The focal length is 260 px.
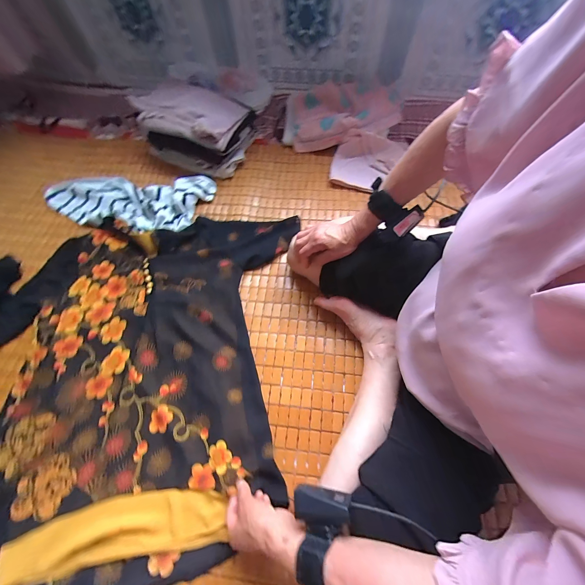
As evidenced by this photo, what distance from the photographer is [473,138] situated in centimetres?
29.5

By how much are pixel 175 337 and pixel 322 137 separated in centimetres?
68.4

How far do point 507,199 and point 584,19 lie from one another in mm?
115

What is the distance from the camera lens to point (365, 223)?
0.454 meters

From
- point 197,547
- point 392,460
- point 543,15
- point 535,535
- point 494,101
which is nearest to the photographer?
point 535,535

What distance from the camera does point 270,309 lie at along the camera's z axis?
1.917ft

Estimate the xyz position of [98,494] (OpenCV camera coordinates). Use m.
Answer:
(-0.329, 0.342, 0.440)

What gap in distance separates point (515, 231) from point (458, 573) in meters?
0.285

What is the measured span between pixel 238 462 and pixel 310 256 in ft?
1.257

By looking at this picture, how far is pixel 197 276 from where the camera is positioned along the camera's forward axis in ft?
2.002

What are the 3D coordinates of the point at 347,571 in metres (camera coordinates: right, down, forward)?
(0.055, 0.279, 0.259)

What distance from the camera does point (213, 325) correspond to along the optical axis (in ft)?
1.822

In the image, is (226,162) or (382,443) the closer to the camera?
(382,443)

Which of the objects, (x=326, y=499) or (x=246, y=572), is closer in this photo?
(x=326, y=499)

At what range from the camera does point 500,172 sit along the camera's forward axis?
244 mm

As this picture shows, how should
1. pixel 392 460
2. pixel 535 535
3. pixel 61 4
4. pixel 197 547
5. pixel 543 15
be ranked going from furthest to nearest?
pixel 61 4 → pixel 543 15 → pixel 197 547 → pixel 392 460 → pixel 535 535

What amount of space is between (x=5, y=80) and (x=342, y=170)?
1.198m

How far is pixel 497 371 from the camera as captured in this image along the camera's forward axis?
0.683ft

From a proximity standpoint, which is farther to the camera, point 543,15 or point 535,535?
point 543,15

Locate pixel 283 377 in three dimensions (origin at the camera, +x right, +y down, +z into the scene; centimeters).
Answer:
(-1.8, 16.9, 51.4)

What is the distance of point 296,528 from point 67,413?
18.69 inches

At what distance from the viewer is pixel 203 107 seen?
706 millimetres

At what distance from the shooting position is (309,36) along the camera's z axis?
2.444 ft
